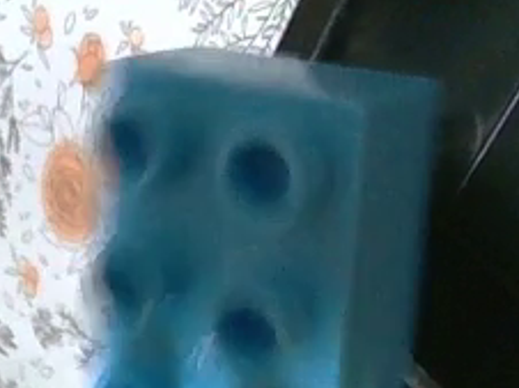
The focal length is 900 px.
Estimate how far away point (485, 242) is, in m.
0.217
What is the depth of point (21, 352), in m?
0.396
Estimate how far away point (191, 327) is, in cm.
8.4
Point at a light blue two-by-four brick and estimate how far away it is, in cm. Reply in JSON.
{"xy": [256, 274], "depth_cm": 8.0}
